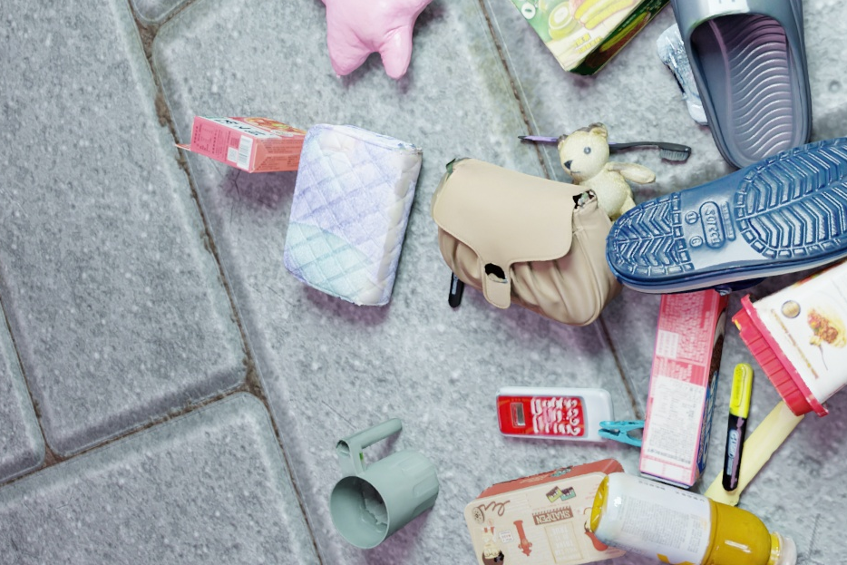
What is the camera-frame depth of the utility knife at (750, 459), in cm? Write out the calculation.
Edges: (789, 407), (718, 501)
Actual size parallel to the image plane ≈ 11.3 cm
Apparent size = √((789 − 718)² + (501 − 407)²) = 118 px
Focal length ≈ 830 px
Depth = focal length × actual size / apparent size = 830 × 11.3 / 118 = 79.5 cm
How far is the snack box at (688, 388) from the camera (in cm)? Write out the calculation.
Edges: (696, 291), (669, 483)
Actual size parallel to the image plane ≈ 18.6 cm
Apparent size = √((696 − 669)² + (483 − 291)²) = 194 px
Depth = focal length × actual size / apparent size = 830 × 18.6 / 194 = 79.6 cm
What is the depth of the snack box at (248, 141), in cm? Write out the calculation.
Edges: (191, 130), (300, 155)
Actual size parallel to the image plane ≈ 13.4 cm
Apparent size = √((300 − 191)² + (155 − 130)²) = 112 px
Depth = focal length × actual size / apparent size = 830 × 13.4 / 112 = 99.3 cm
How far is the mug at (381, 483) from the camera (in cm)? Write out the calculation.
Edges: (336, 529), (432, 462)
Actual size parallel to the image plane ≈ 13.5 cm
Apparent size = √((432 − 336)² + (529 − 462)²) = 117 px
Depth = focal length × actual size / apparent size = 830 × 13.5 / 117 = 95.8 cm
